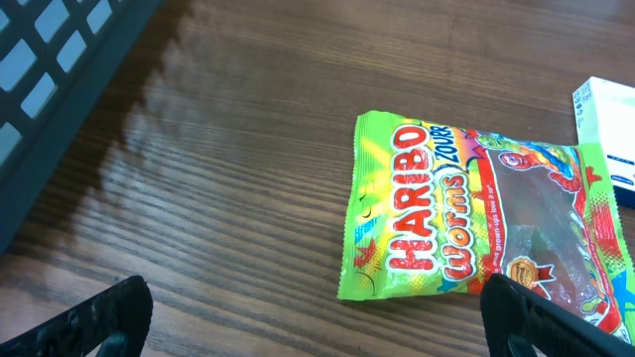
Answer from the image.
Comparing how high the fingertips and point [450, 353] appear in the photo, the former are higher.
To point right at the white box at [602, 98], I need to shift 23.0 cm right and 1.7 cm up.
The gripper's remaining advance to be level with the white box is 19.0 cm.
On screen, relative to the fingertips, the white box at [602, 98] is higher.
